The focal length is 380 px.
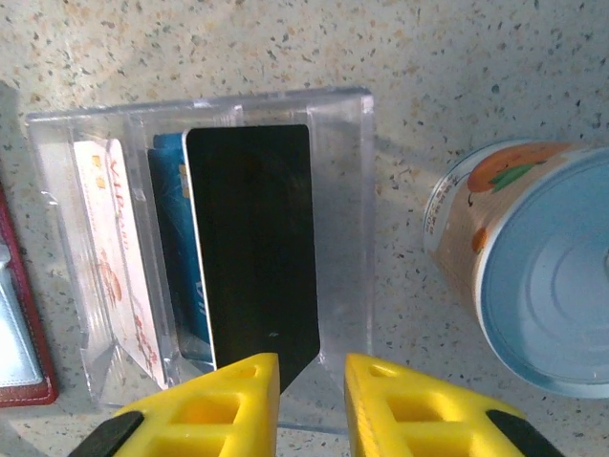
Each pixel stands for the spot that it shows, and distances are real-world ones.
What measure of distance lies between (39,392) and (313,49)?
204 mm

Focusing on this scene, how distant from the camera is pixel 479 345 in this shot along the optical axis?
6.93 inches

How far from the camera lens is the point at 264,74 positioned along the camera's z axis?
148mm

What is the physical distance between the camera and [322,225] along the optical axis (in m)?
0.162

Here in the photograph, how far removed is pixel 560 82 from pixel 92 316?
0.745 feet

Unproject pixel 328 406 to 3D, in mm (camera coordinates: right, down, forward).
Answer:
(12, 90, 187)

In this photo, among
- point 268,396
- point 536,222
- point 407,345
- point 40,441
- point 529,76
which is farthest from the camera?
point 40,441

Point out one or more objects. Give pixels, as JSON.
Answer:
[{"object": "clear box", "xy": [343, 105]}, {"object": "dark card", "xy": [258, 239]}, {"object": "blue card", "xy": [172, 229]}]

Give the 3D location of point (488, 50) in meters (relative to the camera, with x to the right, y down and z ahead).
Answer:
(0.071, -0.069, 0.143)

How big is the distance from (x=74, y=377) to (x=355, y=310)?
0.145 m

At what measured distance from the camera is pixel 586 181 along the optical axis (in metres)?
0.096

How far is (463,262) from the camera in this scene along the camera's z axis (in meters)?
0.116

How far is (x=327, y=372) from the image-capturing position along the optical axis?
0.595ft

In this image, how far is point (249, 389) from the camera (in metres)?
0.070

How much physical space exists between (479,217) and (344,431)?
5.40 inches

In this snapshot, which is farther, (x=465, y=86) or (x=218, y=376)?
(x=465, y=86)

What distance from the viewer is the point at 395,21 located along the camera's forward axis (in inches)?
5.58
